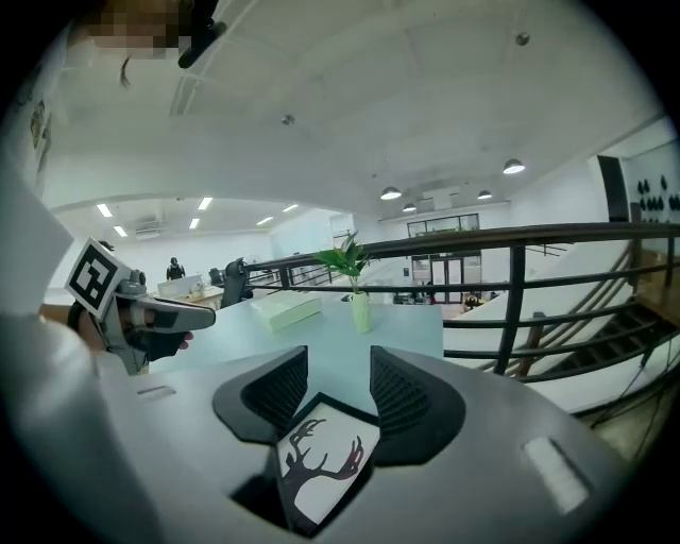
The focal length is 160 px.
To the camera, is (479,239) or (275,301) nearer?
(479,239)

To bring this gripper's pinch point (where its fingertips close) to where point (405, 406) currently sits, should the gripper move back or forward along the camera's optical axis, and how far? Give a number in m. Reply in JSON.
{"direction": "back", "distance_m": 0.041}

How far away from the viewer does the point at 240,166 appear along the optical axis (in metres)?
2.023

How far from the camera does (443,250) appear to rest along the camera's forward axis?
58.6 cm

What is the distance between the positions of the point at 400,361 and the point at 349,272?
356 mm

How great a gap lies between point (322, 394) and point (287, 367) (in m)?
0.252

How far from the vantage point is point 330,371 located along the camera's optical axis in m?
0.323

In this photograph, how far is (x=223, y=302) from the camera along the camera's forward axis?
55.00 inches

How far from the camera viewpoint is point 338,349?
40.5cm

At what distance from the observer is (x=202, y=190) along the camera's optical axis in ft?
5.670

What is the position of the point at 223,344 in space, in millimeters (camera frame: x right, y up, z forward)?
(-415, -279, 471)

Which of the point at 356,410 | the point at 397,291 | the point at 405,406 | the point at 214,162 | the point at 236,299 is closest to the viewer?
the point at 405,406

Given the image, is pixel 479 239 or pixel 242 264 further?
pixel 242 264

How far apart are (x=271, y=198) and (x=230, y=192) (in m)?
0.769

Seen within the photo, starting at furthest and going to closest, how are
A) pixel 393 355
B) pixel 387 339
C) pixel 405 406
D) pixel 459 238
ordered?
1. pixel 459 238
2. pixel 387 339
3. pixel 393 355
4. pixel 405 406

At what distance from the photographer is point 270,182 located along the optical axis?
254.1 centimetres

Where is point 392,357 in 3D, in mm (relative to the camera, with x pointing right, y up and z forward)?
(33, -54, 86)

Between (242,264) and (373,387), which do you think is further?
(242,264)

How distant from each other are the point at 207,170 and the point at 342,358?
9.195 ft

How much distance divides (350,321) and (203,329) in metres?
0.700

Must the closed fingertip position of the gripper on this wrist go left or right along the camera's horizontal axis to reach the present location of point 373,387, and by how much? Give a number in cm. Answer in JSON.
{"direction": "right", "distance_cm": 3.1}

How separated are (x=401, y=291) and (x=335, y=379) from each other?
539mm

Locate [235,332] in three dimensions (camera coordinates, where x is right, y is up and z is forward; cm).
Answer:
(-42.9, -26.8, 57.0)

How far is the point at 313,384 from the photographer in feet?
0.946

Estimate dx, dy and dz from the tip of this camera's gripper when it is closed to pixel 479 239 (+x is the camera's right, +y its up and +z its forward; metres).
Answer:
(0.550, 0.161, 0.384)

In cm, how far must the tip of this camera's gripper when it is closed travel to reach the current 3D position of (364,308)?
35.9

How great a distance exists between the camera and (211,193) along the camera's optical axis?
1.857 metres
